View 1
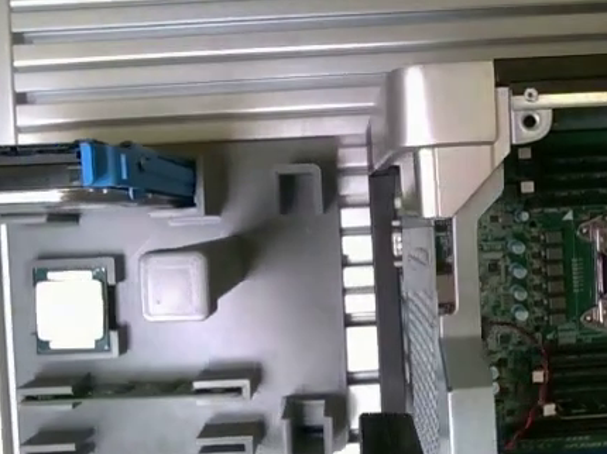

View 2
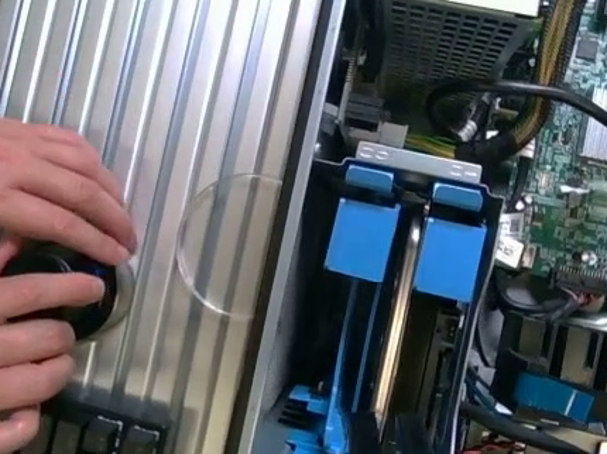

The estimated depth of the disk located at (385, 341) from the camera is 205 millimetres.
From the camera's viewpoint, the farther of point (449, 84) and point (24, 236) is point (24, 236).
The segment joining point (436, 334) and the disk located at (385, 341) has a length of 19 millimetres.
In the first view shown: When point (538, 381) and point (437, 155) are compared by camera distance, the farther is point (538, 381).
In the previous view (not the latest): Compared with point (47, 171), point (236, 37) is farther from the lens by 148 millimetres.
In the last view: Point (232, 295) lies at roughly 371 millimetres from the camera.
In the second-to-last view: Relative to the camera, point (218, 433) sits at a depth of 354 millimetres.
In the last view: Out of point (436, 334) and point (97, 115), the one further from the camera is point (97, 115).
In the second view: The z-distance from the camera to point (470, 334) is 200 millimetres.
